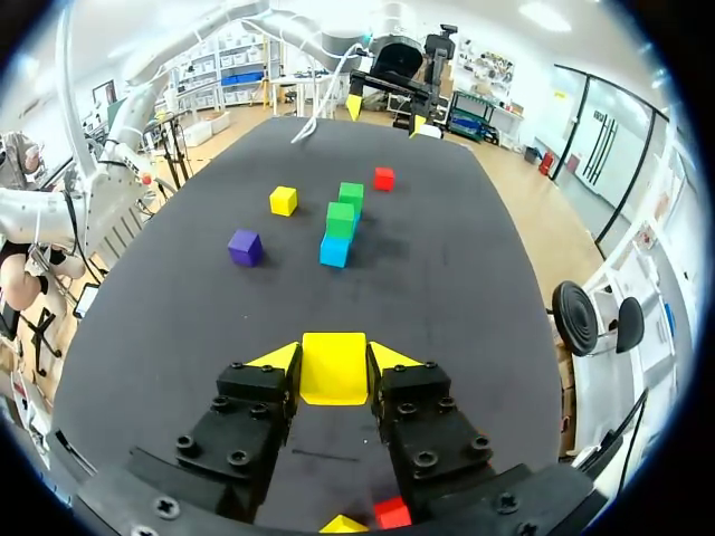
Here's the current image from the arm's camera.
1. depth from camera for the yellow cube located at x=335, y=369
Report lengths in centimetres. Reply in plain English.
It's roughly 9.7 cm from the lens.
2. depth from camera for pixel x=228, y=86
Report lengths in centimetres. Reply in plain English.
It's roughly 325.7 cm from the lens.
3. depth from camera for pixel x=502, y=285
Report lengths in centimetres. Reply in plain English.
It's roughly 28.2 cm from the lens.
4. depth from camera for pixel x=473, y=104
Report lengths in centimetres. Reply in plain English.
It's roughly 295.1 cm from the lens.
